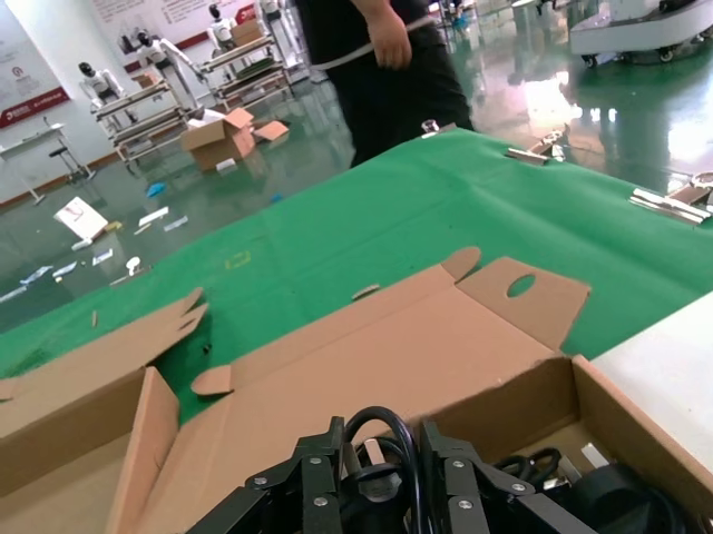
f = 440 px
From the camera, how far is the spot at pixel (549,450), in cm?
It's about 23.3 cm away.
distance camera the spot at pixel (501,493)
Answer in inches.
It's about 4.6 in away.
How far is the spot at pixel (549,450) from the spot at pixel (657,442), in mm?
Straight line: 57 mm.
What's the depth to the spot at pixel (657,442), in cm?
Looks like 18.8 cm.
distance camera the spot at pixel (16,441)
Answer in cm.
39.6 cm.
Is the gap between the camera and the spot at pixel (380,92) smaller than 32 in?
No
